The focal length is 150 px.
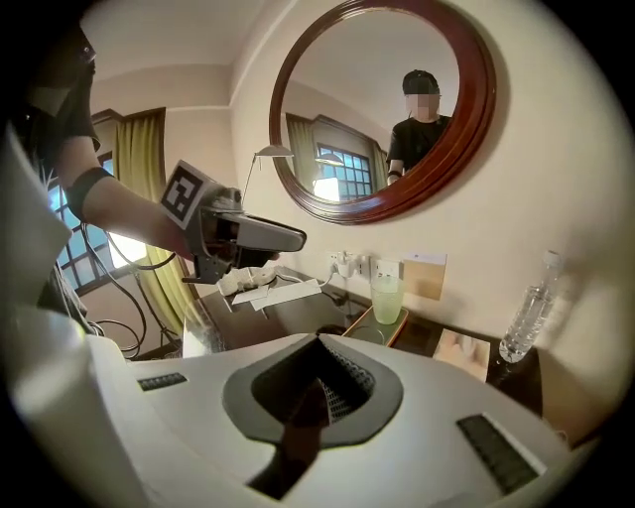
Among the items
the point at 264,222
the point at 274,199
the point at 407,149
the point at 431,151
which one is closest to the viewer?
the point at 264,222

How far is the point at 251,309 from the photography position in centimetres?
50.7

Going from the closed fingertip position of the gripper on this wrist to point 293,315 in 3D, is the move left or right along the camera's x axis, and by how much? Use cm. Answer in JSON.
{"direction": "left", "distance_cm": 7.8}

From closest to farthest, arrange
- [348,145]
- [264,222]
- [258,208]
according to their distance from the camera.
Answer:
[264,222], [348,145], [258,208]

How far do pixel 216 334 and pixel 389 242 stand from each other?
1.915 ft

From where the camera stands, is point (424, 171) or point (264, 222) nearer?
point (264, 222)

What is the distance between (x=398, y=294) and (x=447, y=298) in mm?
140

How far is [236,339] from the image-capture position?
14.44 inches

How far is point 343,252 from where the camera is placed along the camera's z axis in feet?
1.413

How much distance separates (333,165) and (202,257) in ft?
1.427

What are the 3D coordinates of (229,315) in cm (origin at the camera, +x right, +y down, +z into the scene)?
(-33.5, 21.3, 48.4)

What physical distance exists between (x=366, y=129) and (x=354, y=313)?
1.653 feet

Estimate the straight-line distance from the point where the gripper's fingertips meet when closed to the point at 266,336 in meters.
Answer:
0.347

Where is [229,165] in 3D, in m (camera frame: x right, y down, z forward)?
(-0.798, -0.814, 1.076)

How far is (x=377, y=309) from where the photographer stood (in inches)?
12.81

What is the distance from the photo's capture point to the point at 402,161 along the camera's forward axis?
0.268 m

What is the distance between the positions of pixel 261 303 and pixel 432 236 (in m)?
0.580

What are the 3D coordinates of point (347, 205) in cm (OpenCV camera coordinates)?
(7.8, -14.7, 40.8)

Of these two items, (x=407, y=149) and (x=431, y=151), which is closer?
(x=431, y=151)

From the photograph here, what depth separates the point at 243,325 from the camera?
0.424m

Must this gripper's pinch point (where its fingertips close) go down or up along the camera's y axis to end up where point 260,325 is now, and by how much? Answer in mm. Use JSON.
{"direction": "down", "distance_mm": 158}

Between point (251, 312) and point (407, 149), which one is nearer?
point (407, 149)

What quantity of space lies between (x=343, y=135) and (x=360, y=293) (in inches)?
19.76

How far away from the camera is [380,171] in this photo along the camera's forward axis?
1.045 feet

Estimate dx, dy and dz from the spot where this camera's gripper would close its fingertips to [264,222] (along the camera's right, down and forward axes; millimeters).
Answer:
(-50, -88, 38)

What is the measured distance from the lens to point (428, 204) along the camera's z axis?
0.271 metres

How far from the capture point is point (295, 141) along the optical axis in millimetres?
513
